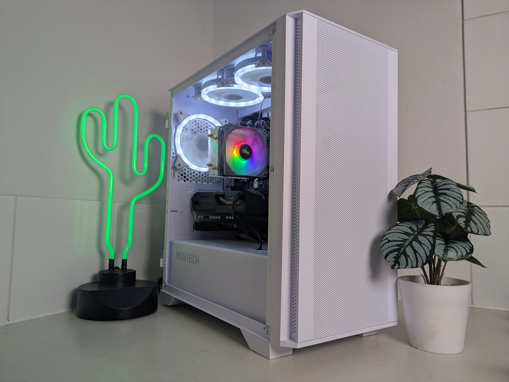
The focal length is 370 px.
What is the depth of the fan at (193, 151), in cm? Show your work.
Edges: (199, 113), (191, 182)
Real size: about 14.7 cm
Apparent size = sqrt((199 - 191)^2 + (182 - 113)^2) = 69 px
Depth = focal length * real size / apparent size = 370 * 14.7 / 69 = 78.8 cm
